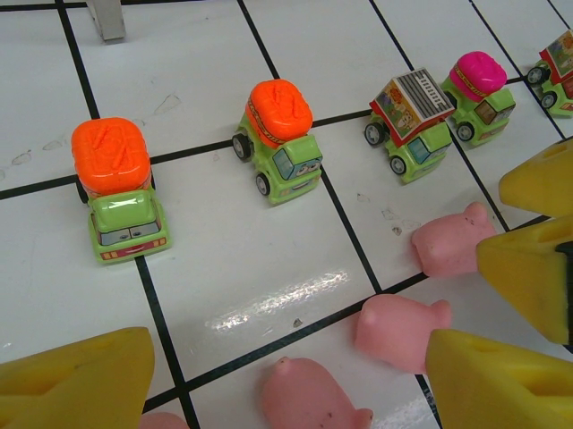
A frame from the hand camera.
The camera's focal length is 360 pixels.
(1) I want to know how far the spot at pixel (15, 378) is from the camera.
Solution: 0.067 metres
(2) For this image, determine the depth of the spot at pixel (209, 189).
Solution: 0.171 metres
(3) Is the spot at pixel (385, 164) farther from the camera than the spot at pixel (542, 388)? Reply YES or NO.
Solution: YES
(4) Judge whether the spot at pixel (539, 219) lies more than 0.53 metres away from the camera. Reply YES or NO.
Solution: NO
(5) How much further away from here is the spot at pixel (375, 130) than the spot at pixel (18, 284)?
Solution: 0.063 metres
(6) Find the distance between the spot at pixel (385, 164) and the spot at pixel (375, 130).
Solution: 0.020 metres
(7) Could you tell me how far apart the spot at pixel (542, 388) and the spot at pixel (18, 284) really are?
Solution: 0.169 metres
